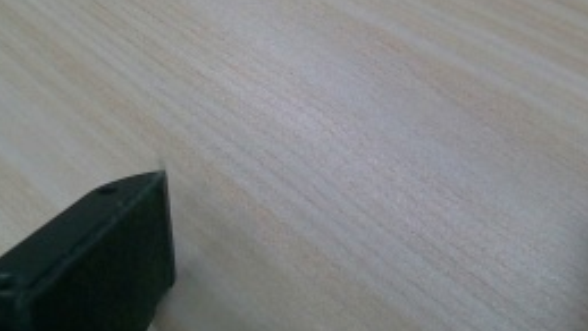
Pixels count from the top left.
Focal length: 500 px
Using depth, how far is point (323,227) from point (484,94)? Use mm. Roughly is fine. Return JSON.
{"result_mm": 50}
Estimate the true distance between point (541,189) and point (282,320). Use mm. Roughly is fine. Return JSON.
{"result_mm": 61}
How far off is point (484,94) from whoever took this picture? Use mm. Roughly is fine. Return JSON.
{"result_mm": 113}
For the log: distance between point (234,250) and point (153,119)? Use mm. Roughly is fine. Return JSON.
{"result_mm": 39}
please estimate depth for point (541,189)
Use mm. Roughly is fine. Return JSON.
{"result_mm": 101}
Let me know the depth of point (584,134). Use mm. Roughly is fine. Return JSON.
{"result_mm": 105}
i need the depth for point (234,250)
Use mm. Roughly is fine. Return JSON.
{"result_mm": 103}
what depth is point (153,119) at
Use mm. Roughly is fine. Return JSON.
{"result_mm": 120}
